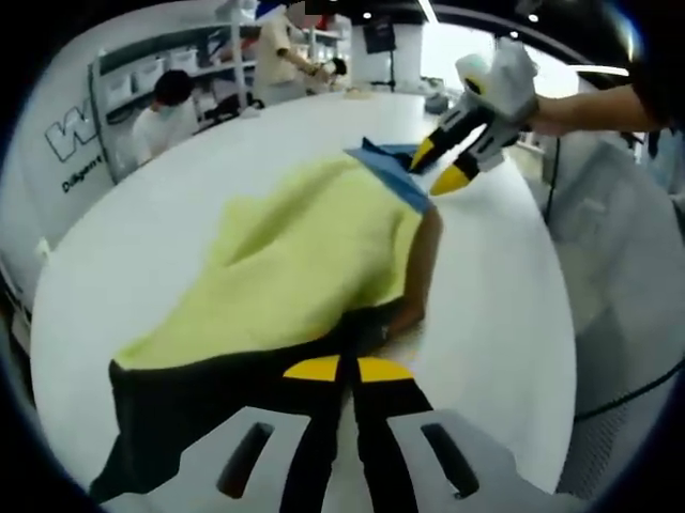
What's the z-distance of the round white table at (492, 321) from the camera? Give it in millimeters. Leave out the unit. -> 140
Where along the depth axis is the brown template at (421, 267), counting from the camera? Give it in millimeters. Leave out the unit. -> 174
For this image, is the spot at (401, 351) less than 50mm away from the camera? Yes or no? -> no
Estimate depth: the spot at (165, 153). Give it in millimeters. Leave out the unit. -> 610
